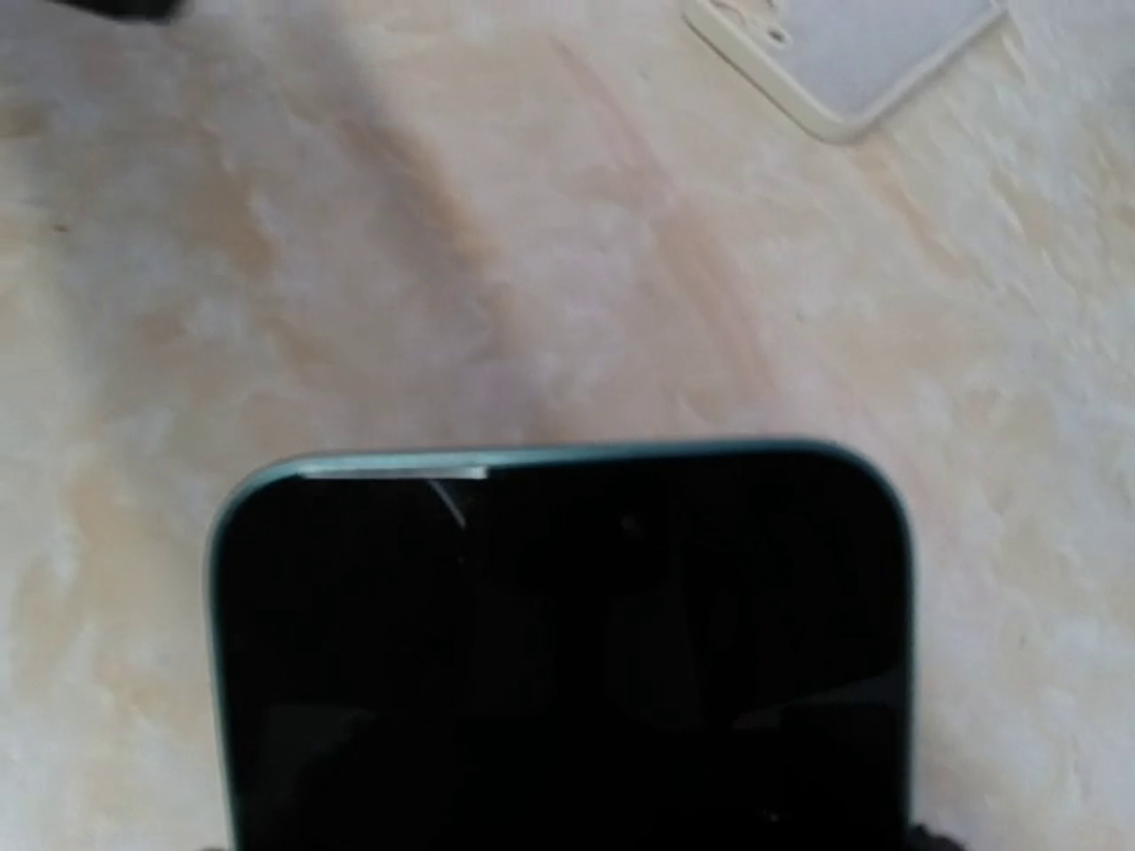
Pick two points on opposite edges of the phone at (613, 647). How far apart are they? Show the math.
True size ≈ 7.2 cm
Opposite edges: (215, 647), (910, 647)
Size in pixels = 910 − 215 = 695 px
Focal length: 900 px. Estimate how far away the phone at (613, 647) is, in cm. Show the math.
Distance from the camera = focal length × true size ÷ size in pixels = 900 × 7.2 ÷ 695 = 9.3 cm
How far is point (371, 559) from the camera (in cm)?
8.9
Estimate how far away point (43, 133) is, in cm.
21.0
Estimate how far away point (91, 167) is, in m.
0.210
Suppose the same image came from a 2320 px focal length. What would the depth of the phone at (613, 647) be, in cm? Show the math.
Distance from the camera = focal length × true size ÷ size in pixels = 2320 × 7.2 ÷ 695 = 24.0 cm
